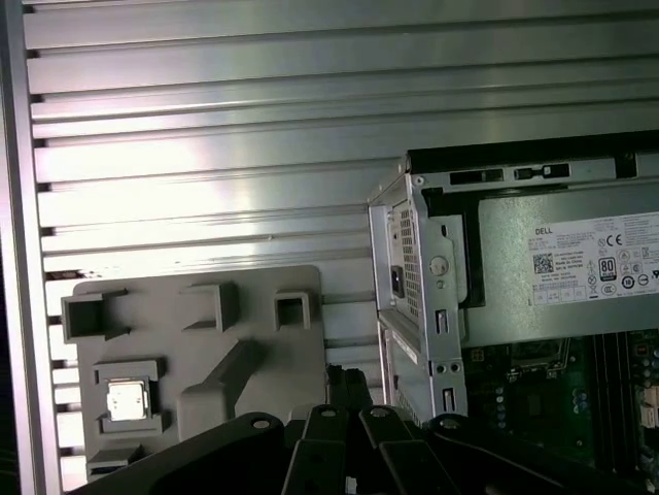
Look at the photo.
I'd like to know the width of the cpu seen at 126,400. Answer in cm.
3.6 centimetres.
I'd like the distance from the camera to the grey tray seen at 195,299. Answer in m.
0.359 metres.
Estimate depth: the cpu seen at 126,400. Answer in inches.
13.6 inches.
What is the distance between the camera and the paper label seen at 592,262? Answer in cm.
21.1 centimetres.
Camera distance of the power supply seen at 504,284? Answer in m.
0.210 metres.
